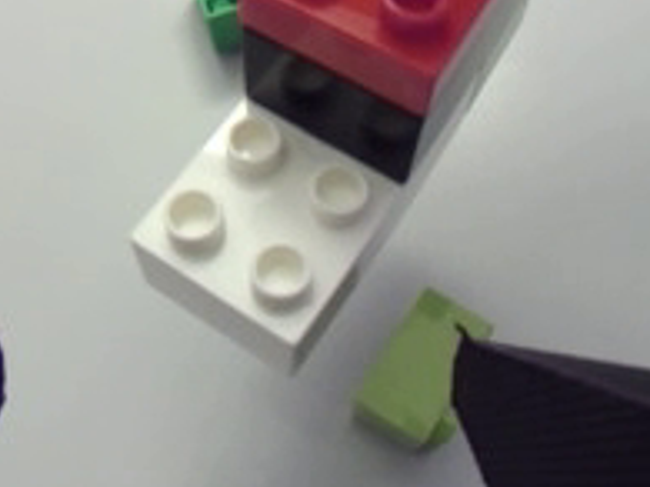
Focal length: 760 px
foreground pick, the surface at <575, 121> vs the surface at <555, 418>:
the surface at <555, 418>
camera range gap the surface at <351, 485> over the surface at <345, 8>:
3.5 inches
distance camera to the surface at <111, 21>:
9.3 inches
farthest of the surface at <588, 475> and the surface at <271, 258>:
the surface at <271, 258>
